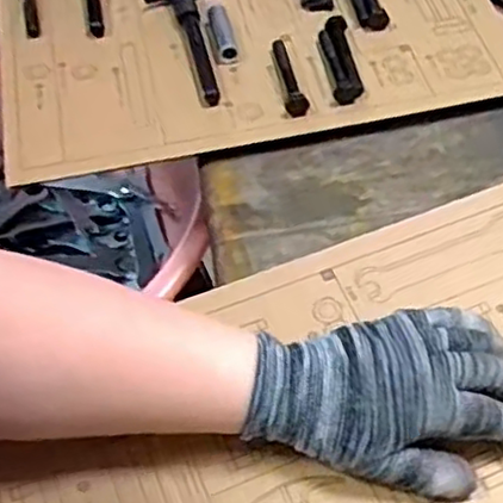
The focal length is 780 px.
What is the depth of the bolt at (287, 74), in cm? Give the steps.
Edge pixels: (275, 40), (300, 117)
Actual size ≈ 5.8 cm
Size in pixels = √((300 − 275)² + (117 − 40)²) = 81 px
Distance = focal length × actual size ÷ size in pixels = 780 × 5.8 ÷ 81 = 55.9 cm
